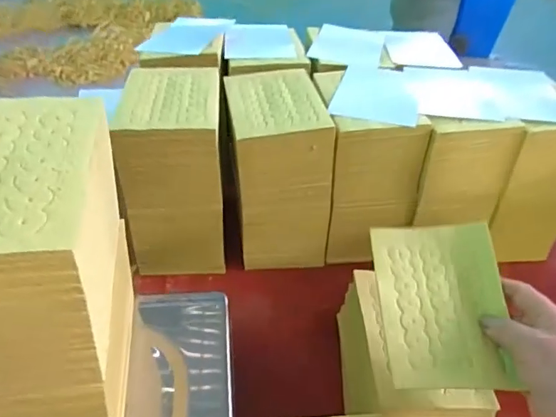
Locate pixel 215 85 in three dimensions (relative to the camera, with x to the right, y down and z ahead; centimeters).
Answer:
(-8.3, -16.4, 59.2)

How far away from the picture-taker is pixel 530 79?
64.1cm

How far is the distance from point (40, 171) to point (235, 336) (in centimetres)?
37.3

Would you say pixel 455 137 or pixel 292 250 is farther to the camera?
pixel 292 250

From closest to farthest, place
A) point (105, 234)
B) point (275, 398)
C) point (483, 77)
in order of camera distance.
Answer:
point (105, 234) < point (275, 398) < point (483, 77)

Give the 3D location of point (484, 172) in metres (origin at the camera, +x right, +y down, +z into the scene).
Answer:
(0.269, -0.047, 0.579)

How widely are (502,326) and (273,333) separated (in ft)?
0.94

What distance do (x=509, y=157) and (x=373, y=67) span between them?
0.23 m

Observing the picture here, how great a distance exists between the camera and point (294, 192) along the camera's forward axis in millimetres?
568

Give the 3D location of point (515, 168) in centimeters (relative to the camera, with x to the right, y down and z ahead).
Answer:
(31.1, -5.3, 58.4)

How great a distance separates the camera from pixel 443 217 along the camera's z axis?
607 millimetres

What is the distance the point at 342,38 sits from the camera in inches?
29.54

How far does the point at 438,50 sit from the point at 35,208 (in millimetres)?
670

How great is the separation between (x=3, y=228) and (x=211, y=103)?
1.153 ft

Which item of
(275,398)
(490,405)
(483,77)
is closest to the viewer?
(490,405)

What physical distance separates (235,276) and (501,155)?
386mm

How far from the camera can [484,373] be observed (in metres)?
0.37

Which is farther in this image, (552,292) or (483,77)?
(483,77)

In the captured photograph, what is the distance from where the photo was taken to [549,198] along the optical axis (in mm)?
615

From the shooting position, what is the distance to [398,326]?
15.56 inches

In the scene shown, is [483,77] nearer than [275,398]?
No

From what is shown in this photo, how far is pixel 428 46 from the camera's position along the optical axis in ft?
2.41

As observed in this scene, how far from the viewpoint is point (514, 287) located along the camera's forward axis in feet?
1.32
